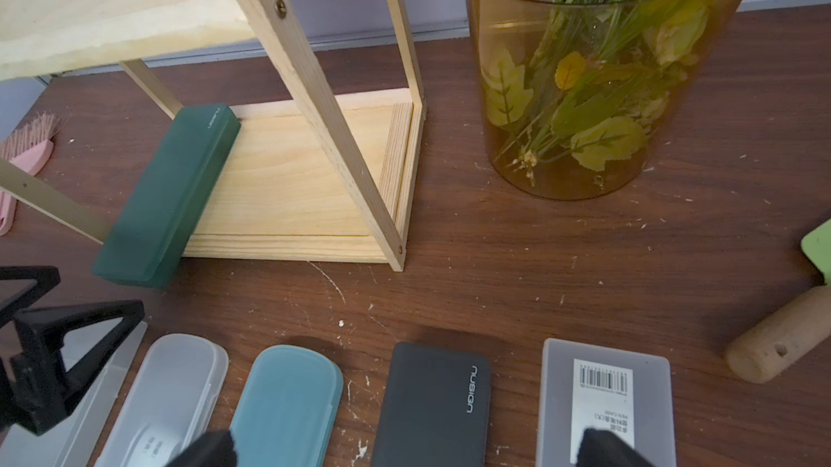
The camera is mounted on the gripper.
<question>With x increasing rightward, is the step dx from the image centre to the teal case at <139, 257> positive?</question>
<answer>no</answer>
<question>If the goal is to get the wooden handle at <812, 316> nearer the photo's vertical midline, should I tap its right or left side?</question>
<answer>right</answer>
